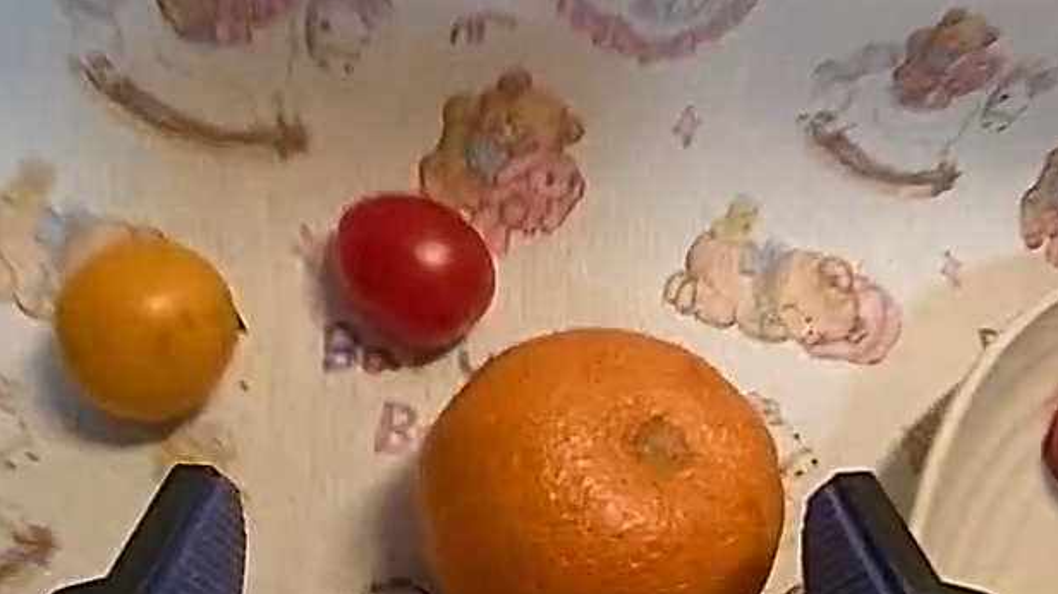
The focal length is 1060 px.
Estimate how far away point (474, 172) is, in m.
0.189
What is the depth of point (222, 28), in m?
0.166
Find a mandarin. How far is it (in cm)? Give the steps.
Location: (601, 503)
Edges: (433, 422), (763, 587)
Size in the image = √((763 − 433)² + (587 − 422)²) = 369 px
Actual size ≈ 4.8 cm
Depth = focal length × actual size / size in the image = 1060 × 4.8 / 369 = 13.8 cm
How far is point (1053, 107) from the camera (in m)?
0.200
